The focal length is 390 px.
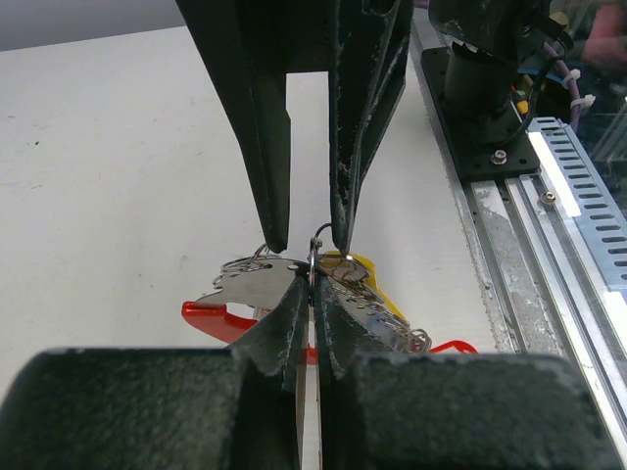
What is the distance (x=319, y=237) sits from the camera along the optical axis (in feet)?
1.069

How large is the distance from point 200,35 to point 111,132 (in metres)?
0.392

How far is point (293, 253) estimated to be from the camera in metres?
0.320

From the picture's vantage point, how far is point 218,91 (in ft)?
0.371

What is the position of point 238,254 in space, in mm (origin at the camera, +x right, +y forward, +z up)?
(-64, 326, -13)

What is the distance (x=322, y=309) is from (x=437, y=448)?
0.256ft

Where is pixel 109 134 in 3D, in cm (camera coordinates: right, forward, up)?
(-23.3, 43.4, 11.9)

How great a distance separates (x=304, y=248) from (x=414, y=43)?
31.1cm

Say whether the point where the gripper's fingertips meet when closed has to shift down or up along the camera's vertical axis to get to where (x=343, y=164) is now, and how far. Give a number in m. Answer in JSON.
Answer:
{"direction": "up", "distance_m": 0.041}

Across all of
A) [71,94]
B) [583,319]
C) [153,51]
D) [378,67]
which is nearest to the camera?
[378,67]

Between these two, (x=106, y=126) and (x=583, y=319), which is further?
(x=106, y=126)

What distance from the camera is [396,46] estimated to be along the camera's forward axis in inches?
5.19

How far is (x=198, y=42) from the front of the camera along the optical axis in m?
0.106

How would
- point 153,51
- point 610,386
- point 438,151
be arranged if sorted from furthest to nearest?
1. point 153,51
2. point 438,151
3. point 610,386

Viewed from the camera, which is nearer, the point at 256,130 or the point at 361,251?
the point at 256,130

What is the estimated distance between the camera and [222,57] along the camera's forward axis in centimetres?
10.7

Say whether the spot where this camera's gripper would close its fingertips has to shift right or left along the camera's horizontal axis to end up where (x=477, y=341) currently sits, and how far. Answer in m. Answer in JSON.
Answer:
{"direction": "right", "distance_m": 0.113}

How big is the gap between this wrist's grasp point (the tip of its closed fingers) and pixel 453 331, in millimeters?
162

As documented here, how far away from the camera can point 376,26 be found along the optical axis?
3.91 inches

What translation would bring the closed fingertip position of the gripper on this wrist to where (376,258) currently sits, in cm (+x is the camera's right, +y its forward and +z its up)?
(5.0, 15.9, 0.2)

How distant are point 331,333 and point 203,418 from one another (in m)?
0.061

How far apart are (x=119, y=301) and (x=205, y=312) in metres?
0.177

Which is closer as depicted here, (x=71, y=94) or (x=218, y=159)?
(x=218, y=159)

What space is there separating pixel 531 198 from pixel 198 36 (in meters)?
0.310

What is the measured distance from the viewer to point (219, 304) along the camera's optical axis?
17.5cm

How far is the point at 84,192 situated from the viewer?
0.388 m

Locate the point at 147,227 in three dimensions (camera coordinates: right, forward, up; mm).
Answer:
(-153, 353, 10)
